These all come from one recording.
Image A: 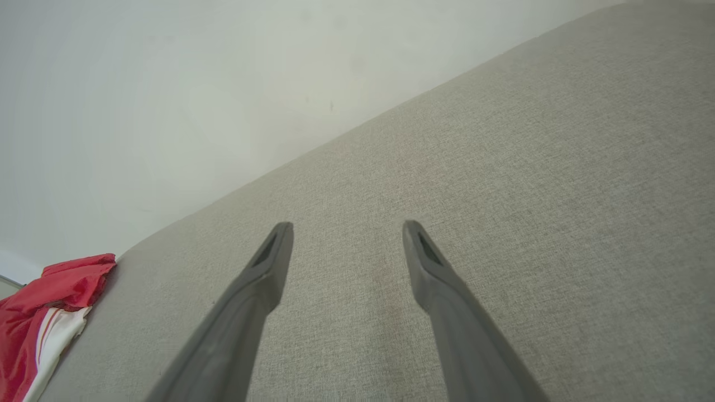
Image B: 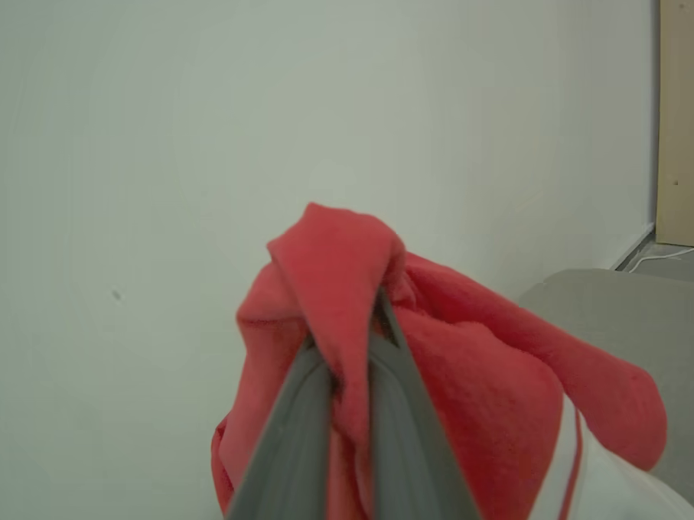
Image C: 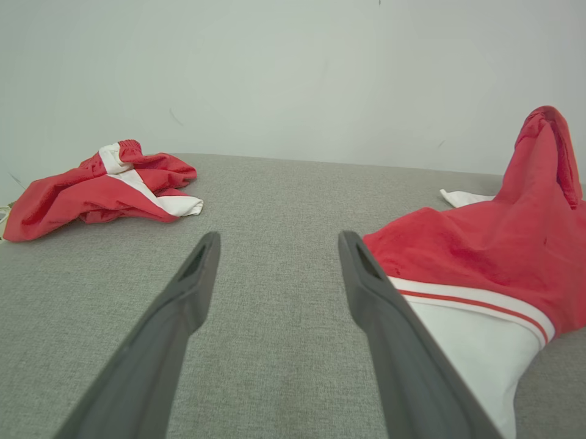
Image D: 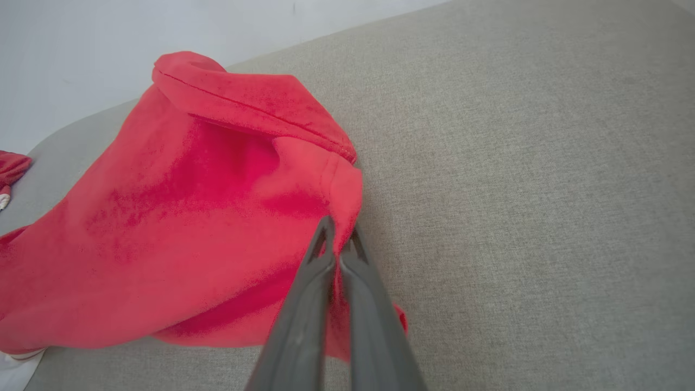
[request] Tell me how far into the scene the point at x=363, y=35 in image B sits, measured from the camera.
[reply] ~49.6 centimeters
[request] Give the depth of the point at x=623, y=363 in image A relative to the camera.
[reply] ~11.0 centimeters
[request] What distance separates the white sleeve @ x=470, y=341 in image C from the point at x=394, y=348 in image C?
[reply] ~15.9 centimeters
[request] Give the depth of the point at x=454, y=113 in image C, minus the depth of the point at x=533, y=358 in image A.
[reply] 47.1 centimeters
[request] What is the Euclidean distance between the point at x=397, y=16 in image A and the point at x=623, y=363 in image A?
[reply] ~50.1 centimeters
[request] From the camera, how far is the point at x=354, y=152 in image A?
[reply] ~33.4 centimeters
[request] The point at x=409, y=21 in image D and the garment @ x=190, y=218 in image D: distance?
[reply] ~32.1 centimeters
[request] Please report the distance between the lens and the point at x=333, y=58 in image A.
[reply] ~48.2 centimeters
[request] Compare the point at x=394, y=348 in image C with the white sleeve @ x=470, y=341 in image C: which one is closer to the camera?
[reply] the point at x=394, y=348 in image C
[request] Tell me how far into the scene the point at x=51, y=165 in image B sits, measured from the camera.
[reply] ~33.6 centimeters
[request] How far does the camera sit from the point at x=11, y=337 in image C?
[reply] ~19.8 centimeters
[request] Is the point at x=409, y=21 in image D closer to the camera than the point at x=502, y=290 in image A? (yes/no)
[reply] no
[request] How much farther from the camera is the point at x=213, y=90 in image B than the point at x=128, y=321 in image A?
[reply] 8.5 centimeters
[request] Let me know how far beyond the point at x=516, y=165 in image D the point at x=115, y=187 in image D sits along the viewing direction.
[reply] ~3.9 centimeters
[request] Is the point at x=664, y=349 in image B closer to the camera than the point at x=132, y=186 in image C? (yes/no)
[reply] no
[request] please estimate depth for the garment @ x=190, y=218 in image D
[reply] ~20.1 centimeters
